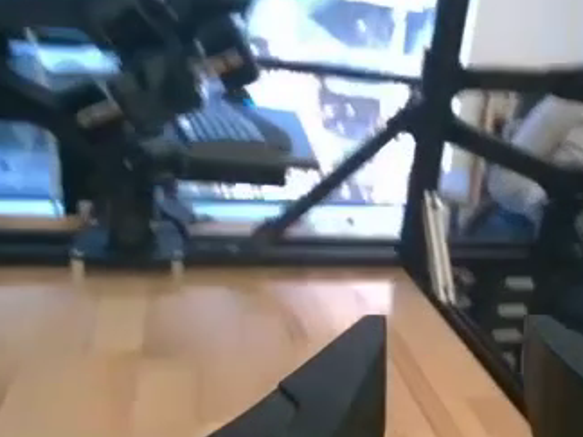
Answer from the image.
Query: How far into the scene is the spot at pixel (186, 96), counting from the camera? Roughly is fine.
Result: 23 inches
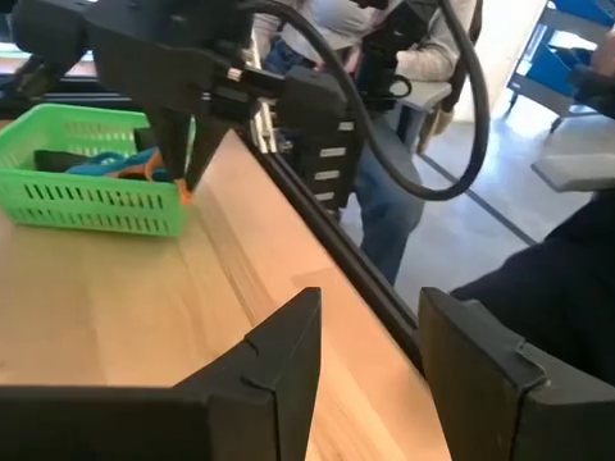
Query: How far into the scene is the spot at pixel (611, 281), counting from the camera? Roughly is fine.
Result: 28 inches
